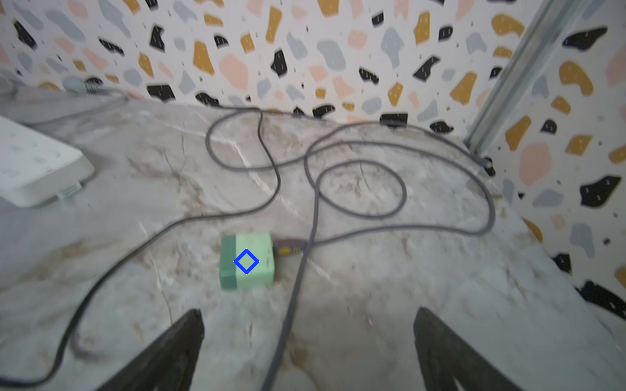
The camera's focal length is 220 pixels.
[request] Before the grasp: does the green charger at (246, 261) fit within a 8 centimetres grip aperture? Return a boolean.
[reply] true
